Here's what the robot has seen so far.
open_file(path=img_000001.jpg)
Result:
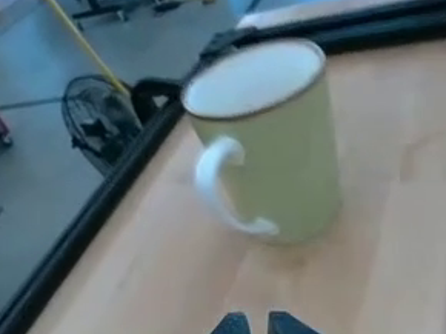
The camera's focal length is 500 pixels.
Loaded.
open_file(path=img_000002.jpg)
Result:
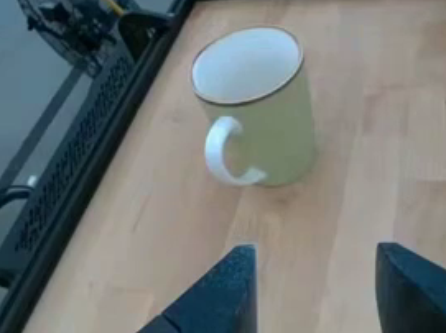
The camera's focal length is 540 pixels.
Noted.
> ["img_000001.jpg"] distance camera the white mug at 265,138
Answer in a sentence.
The depth is 300 millimeters.
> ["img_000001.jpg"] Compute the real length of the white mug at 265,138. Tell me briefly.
Probably 139 millimeters.
